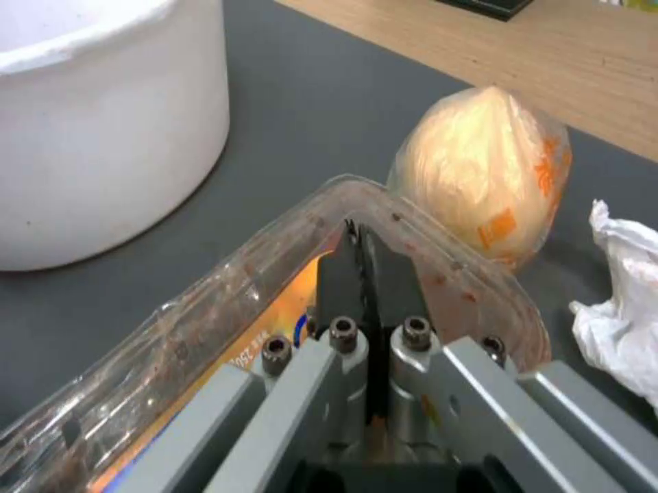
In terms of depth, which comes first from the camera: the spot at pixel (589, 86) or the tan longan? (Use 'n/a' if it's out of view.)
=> n/a
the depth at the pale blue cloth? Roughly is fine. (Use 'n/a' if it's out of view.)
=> n/a
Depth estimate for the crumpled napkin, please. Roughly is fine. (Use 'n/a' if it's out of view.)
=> 0.13 metres
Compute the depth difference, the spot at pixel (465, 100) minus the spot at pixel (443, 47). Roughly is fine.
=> -0.17 metres
